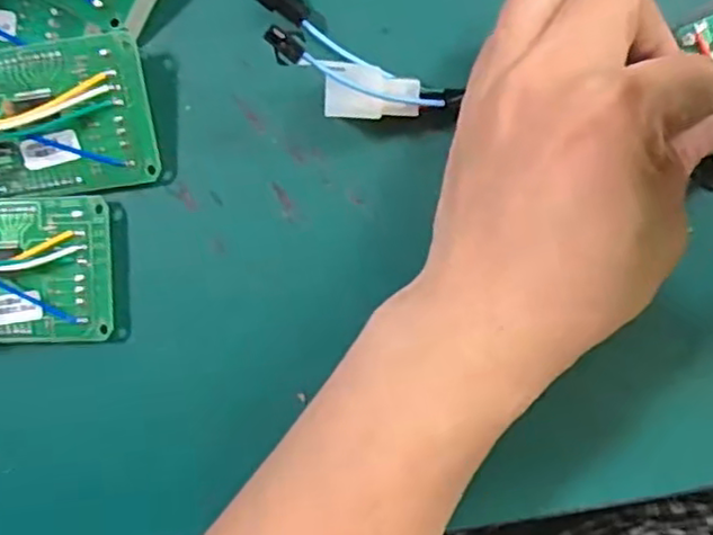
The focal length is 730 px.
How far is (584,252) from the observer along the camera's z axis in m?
0.177

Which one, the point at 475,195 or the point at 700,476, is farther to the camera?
the point at 700,476

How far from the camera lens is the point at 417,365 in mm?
191

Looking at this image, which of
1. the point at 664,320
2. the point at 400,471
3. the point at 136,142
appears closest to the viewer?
the point at 400,471

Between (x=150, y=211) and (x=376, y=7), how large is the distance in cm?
10.3

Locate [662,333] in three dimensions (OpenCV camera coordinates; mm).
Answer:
(94, 20, 222)

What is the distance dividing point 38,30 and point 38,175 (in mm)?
48

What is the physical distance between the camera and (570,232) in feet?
0.580

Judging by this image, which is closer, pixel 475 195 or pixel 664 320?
pixel 475 195

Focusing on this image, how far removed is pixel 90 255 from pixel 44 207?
0.90 inches

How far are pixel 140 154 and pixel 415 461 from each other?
5.46 inches

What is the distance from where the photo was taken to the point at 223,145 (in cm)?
24.9

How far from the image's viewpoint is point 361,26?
241mm

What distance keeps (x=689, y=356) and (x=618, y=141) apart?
9.2 cm

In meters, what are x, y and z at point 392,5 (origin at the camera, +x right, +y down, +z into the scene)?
(0.012, -0.087, 0.242)

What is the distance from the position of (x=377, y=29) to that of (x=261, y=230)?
77 millimetres

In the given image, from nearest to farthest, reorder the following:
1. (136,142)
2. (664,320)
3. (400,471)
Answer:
(400,471) → (664,320) → (136,142)

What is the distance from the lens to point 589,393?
217 mm

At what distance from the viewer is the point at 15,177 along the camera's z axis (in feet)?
0.822

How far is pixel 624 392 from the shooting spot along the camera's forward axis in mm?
223

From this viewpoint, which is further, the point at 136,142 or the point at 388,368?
the point at 136,142

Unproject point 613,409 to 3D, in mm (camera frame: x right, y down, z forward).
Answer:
(79, 44, 224)

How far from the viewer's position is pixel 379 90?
0.225m
